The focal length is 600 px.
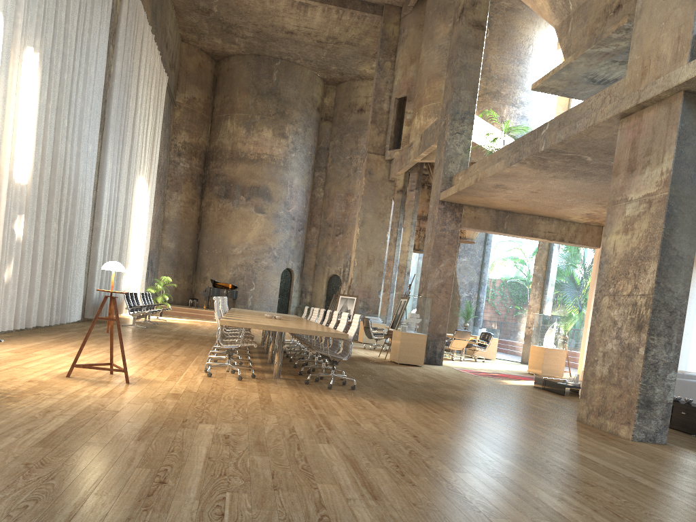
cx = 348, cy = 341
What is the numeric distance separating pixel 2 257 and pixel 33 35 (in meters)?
3.43

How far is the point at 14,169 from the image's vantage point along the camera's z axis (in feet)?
29.4

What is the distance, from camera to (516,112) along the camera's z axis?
55.7 feet

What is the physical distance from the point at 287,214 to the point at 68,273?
1573 centimetres

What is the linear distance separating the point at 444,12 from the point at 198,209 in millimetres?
14358

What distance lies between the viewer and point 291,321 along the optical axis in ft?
32.8

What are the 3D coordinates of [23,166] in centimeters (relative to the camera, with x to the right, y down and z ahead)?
(-507, -275, 934)

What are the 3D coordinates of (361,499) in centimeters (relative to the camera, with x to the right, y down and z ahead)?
(8, 91, 342)

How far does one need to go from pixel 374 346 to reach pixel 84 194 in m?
8.65

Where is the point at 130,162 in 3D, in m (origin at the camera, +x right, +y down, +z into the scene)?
(-6.19, -5.10, 17.03)

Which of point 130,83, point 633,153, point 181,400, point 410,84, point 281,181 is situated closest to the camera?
point 181,400

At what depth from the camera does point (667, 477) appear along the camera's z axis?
5.00 m

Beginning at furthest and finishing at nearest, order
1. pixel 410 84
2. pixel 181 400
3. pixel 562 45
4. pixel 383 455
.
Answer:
pixel 410 84
pixel 562 45
pixel 181 400
pixel 383 455

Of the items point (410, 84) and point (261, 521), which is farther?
point (410, 84)

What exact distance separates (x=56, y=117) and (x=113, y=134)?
14.2 feet

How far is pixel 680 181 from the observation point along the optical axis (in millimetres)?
6509

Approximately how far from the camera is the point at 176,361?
887cm

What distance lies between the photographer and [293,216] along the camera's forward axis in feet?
89.3

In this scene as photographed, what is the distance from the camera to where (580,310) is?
35030 millimetres

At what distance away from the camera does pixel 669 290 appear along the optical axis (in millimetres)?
6587

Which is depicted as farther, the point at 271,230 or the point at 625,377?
the point at 271,230

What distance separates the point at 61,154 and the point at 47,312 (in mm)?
2945

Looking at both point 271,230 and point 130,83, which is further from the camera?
point 271,230
